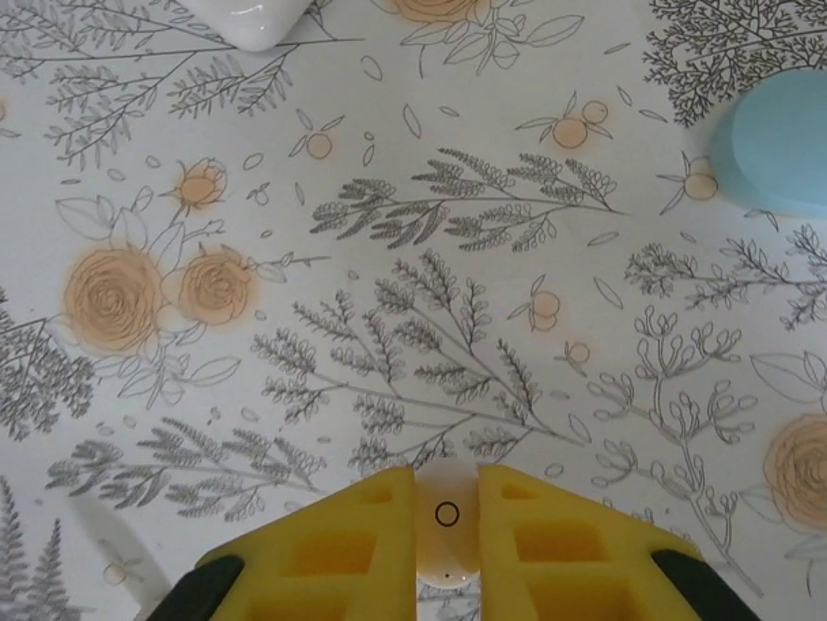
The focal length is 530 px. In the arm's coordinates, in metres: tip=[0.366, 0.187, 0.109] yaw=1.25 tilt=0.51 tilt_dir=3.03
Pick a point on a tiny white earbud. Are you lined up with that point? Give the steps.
Tiny white earbud: pixel (448, 537)
Spot straight below the gripper: (445, 496)
Gap right in the image ≈ 0.000 m
Gap up in the image ≈ -0.007 m
Image right, in the arm's axes = (cos(yaw), sin(yaw)) = (cos(1.25), sin(1.25)) = (0.315, 0.949)
Image up, in the arm's axes = (-sin(yaw), cos(yaw)) = (-0.949, 0.315)
Move = gap right × image right + gap up × image up = 0.000 × (0.315, 0.949) + (-0.007) × (-0.949, 0.315) = (0.007, -0.002) m
New position = tip + move = (0.366, 0.187) + (0.007, -0.002) = (0.373, 0.185) m
Distance to move = √(0.007² + (-0.002)²) = 0.007 m
Lined up (within 0.02 m)? 0.007 < 0.02, so yes
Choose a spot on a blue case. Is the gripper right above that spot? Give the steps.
Blue case: pixel (803, 146)
Spot straight below the gripper: (445, 496)
Gap right in the image ≈ 0.099 m
Gap up in the image ≈ 0.079 m
Image right, in the arm's axes = (cos(yaw), sin(yaw)) = (cos(1.25), sin(1.25)) = (0.315, 0.949)
Image up, in the arm's axes = (-sin(yaw), cos(yaw)) = (-0.949, 0.315)
Move = gap right × image right + gap up × image up = 0.099 × (0.315, 0.949) + 0.079 × (-0.949, 0.315) = (-0.044, 0.119) m
New position = tip + move = (0.366, 0.187) + (-0.044, 0.119) = (0.322, 0.306) m
Distance to move = √((-0.044)² + 0.119²) = 0.127 m
Lined up (within 0.02 m)? 0.127 ≥ 0.02, so no
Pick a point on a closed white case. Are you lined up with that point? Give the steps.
Closed white case: pixel (238, 0)
Spot straight below the gripper: (445, 496)
Gap right in the image ≈ -0.074 m
Gap up in the image ≈ 0.140 m
Image right, in the arm's axes = (cos(yaw), sin(yaw)) = (cos(1.25), sin(1.25)) = (0.315, 0.949)
Image up, in the arm's axes = (-sin(yaw), cos(yaw)) = (-0.949, 0.315)
Move = gap right × image right + gap up × image up = -0.074 × (0.315, 0.949) + 0.140 × (-0.949, 0.315) = (-0.156, -0.026) m
New position = tip + move = (0.366, 0.187) + (-0.156, -0.026) = (0.210, 0.161) m
Distance to move = √((-0.156)² + (-0.026)²) = 0.158 m
Lined up (within 0.02 m)? 0.158 ≥ 0.02, so no
